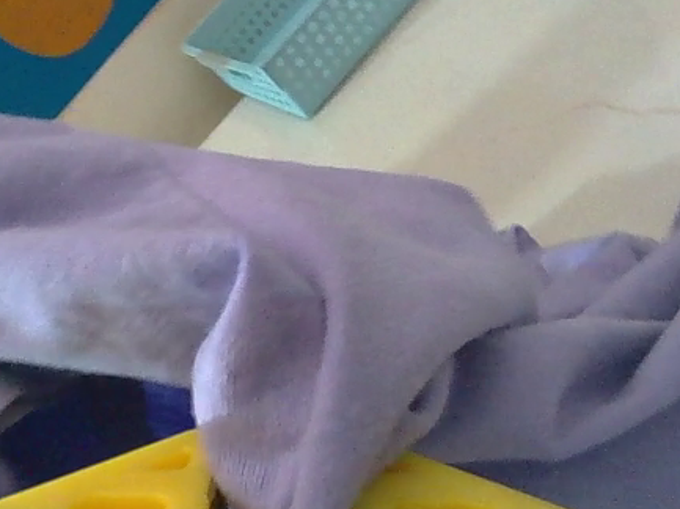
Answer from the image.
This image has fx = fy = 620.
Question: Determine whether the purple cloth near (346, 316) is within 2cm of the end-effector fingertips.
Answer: no

